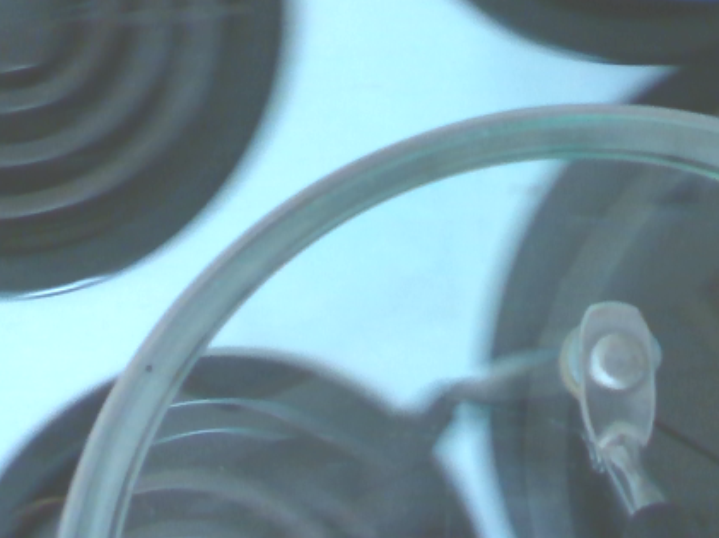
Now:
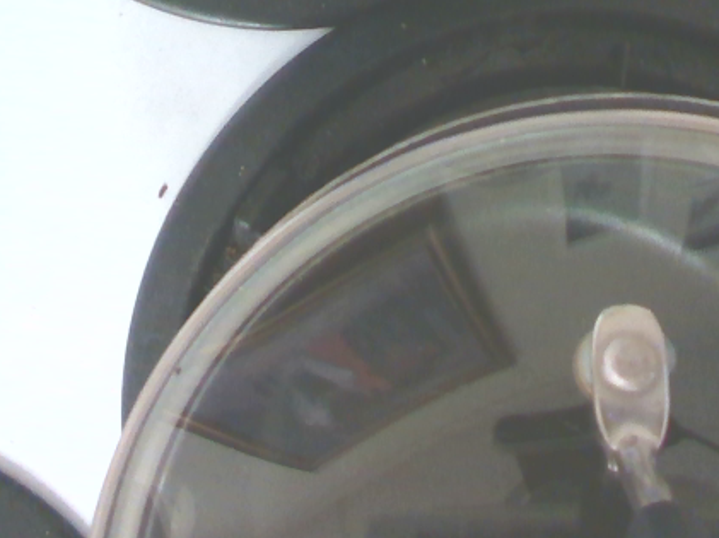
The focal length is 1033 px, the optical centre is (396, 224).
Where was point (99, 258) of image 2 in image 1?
[464, 242]
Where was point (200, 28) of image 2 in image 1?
[554, 61]
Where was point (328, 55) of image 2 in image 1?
[660, 85]
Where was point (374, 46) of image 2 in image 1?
[699, 79]
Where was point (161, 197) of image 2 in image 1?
[515, 195]
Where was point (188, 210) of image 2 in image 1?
[541, 205]
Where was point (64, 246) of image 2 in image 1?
[436, 230]
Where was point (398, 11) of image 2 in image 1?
out of view
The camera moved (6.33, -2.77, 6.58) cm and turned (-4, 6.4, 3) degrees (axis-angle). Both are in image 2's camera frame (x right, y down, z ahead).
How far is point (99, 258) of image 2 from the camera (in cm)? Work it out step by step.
Same point in image 1: (464, 242)
Lens distortion: small
Without the rotation = (464, 242) rotated by (4, -6.4, -3) degrees = (347, 169)
Parallax in x = 347 - 99 = 248 px
Pixels from centre = 347 - 396 = -49 px
Depth = (focal length * move right - pixels from centre * move ahead) / parallax = (1033 * 6.33 - (-49) * 6.58) / 248 = (6538.89 - (-322.42)) / 248 = 6861.31 / 248 = 27.7 cm
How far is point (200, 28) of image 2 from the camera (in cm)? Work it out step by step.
Same point in image 1: (554, 61)
Lens distortion: small
Without the rotation = (554, 61) rotated by (4, -6.4, -3) degrees = (428, -17)
Parallax in x = 428 - 200 = 228 px
Pixels from centre = 428 - 396 = 32 px
Depth = (focal length * move right - pixels from centre * move ahead) / parallax = (1033 * 6.33 - 32 * 6.58) / 228 = (6538.89 - 210.56) / 228 = 6328.33 / 228 = 27.8 cm
